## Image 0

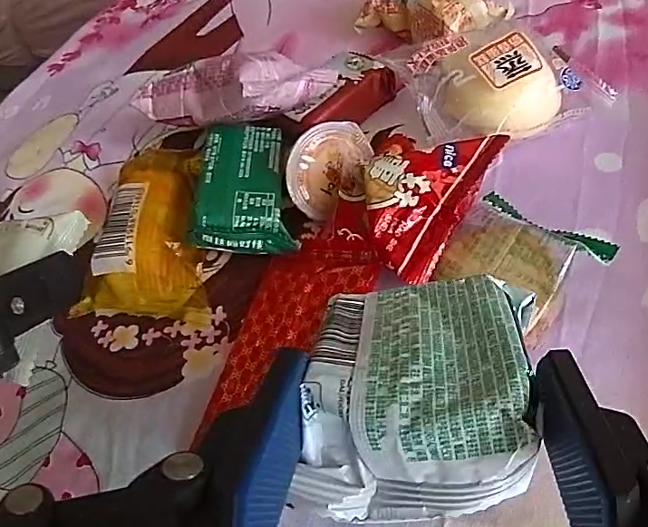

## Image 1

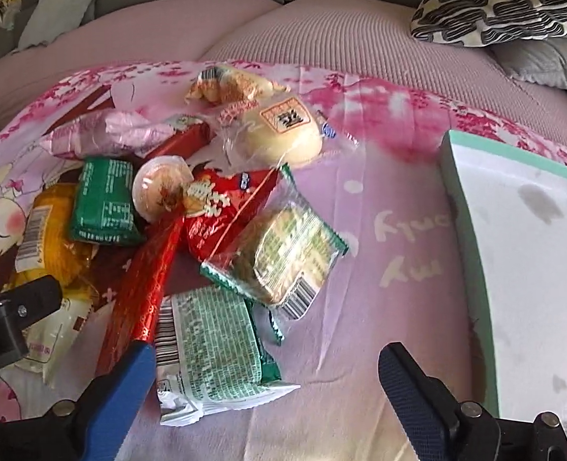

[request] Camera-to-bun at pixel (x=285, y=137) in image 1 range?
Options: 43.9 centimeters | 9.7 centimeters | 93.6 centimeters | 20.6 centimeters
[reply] 20.6 centimeters
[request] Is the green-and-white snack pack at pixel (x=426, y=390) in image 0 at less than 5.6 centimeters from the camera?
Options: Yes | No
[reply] No
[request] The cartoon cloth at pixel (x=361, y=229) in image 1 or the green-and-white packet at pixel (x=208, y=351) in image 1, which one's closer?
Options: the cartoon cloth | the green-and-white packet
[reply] the green-and-white packet
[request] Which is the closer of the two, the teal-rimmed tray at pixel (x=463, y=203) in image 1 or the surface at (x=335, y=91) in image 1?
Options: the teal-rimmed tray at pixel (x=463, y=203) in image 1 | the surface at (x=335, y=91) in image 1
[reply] the teal-rimmed tray at pixel (x=463, y=203) in image 1
